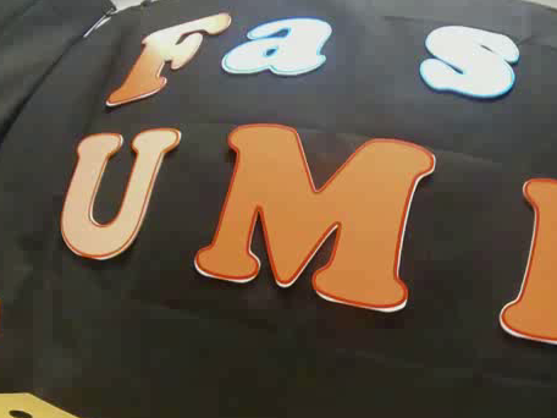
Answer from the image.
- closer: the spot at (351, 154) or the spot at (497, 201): The spot at (497, 201)
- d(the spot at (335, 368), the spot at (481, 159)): 483mm
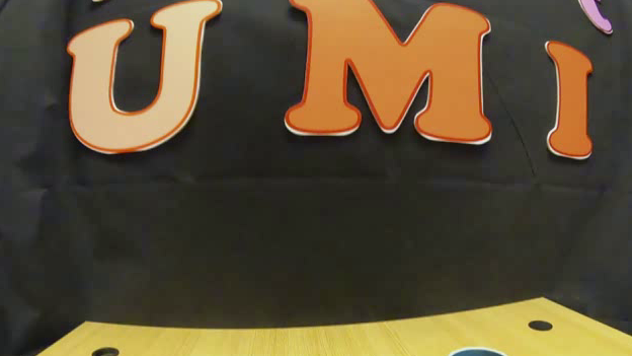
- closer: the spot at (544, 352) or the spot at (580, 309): The spot at (544, 352)
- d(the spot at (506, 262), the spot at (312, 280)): 407mm
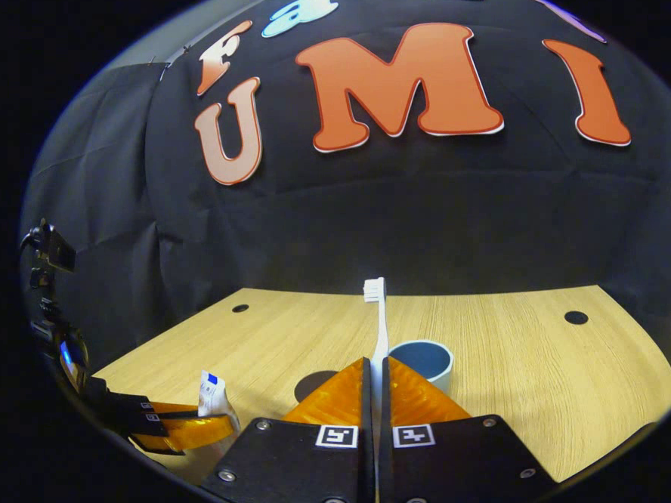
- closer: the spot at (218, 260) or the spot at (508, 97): The spot at (508, 97)
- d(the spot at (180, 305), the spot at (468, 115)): 1158mm
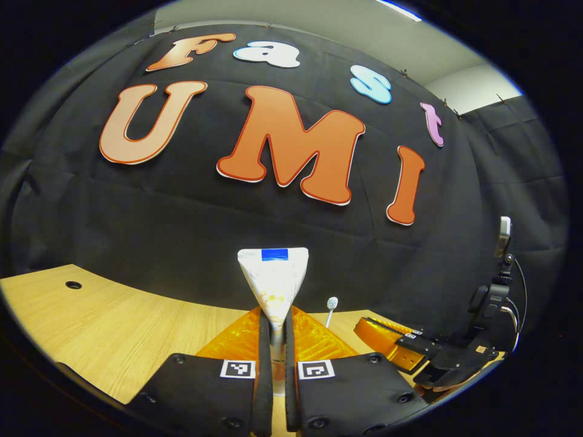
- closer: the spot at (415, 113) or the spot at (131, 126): The spot at (131, 126)
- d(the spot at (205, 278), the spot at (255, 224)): 215mm
